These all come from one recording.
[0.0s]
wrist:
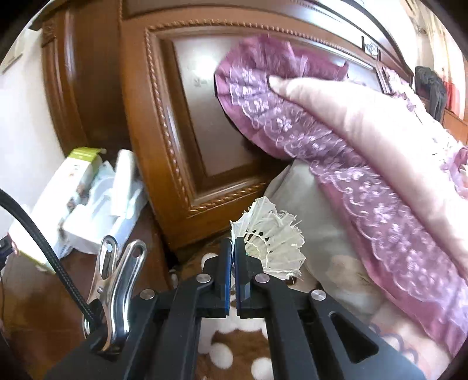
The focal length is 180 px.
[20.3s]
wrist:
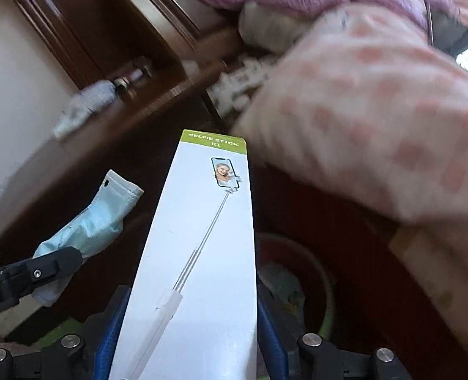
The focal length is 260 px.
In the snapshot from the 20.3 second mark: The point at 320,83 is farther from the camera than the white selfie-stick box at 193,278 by 7.9 cm.
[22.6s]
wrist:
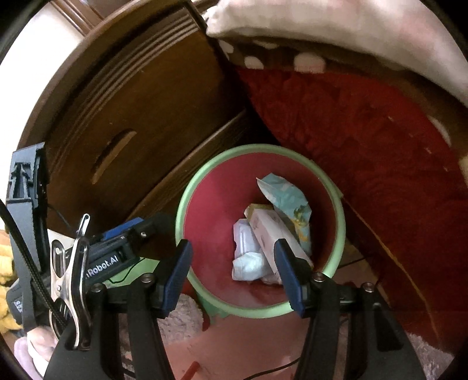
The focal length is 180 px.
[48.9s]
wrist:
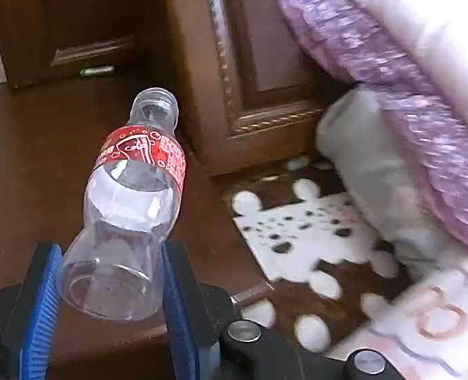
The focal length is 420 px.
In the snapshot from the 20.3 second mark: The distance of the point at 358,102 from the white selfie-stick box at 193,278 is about 15.4 cm.
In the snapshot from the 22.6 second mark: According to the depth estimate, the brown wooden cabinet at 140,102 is 16.2 cm from the camera.
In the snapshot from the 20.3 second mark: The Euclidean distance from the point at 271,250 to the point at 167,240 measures 32.9 cm.
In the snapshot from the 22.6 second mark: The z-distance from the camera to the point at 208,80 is 18.8 cm.
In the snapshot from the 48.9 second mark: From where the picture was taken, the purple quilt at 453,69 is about 31.8 cm away.
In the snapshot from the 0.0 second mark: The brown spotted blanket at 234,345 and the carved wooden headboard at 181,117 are 25.8 cm apart.
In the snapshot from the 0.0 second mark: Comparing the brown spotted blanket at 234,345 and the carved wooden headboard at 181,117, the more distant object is the carved wooden headboard.
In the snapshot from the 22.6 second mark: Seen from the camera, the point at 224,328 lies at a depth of 37.8 cm.
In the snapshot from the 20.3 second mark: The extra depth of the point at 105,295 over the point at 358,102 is 20.3 cm.
